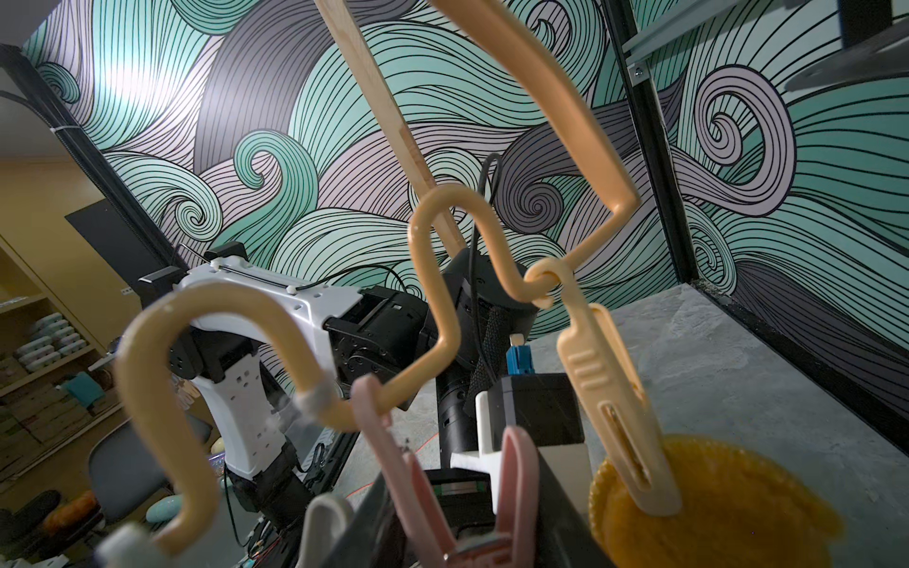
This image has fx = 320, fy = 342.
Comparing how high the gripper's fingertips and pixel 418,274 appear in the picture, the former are lower.
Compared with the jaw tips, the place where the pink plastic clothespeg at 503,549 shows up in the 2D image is lower.
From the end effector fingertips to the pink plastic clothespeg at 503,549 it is 29 mm.
